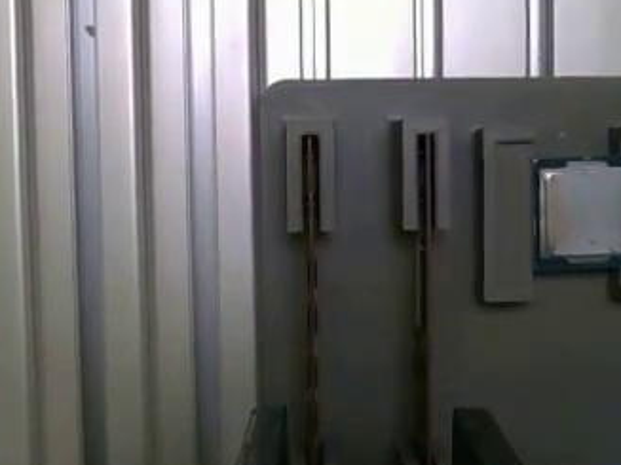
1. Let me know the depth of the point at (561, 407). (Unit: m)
The camera sees the point at (561, 407) at a depth of 0.261 m.
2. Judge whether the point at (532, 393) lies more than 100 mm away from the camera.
Yes
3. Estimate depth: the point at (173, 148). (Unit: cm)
The camera is separated from the point at (173, 148) by 25.6 cm.
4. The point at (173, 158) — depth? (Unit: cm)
The distance between the lens and the point at (173, 158) is 25.7 cm.
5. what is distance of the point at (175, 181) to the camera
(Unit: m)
The camera is separated from the point at (175, 181) by 0.257 m.
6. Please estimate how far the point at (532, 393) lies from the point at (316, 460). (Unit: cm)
The Euclidean distance from the point at (532, 393) to the point at (316, 460) measures 7.8 cm.
